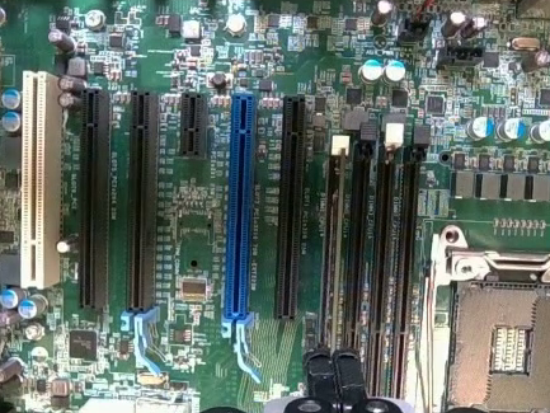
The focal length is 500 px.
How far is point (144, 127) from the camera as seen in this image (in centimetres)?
20.0

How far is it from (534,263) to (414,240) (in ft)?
0.17

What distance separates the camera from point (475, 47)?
0.19 meters

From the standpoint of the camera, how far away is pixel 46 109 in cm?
19.7

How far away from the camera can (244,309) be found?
0.20 m

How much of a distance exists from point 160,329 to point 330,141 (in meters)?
0.11

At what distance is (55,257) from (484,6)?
0.20 metres

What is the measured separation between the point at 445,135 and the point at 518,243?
0.06 m

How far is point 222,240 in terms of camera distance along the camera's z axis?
21.0 centimetres

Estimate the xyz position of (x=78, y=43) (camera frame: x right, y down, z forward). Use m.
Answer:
(-0.080, -0.066, 0.209)

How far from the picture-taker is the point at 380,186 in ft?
0.66

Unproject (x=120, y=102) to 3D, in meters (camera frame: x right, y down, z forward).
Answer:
(-0.064, -0.043, 0.210)

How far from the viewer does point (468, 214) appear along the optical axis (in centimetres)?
20.4

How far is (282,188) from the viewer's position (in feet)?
0.65

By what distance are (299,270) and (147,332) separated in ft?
0.23

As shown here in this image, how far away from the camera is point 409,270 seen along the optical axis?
0.20 metres

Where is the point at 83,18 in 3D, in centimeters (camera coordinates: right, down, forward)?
(-7.9, -7.7, 21.0)

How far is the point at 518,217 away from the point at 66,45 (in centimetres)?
19.7
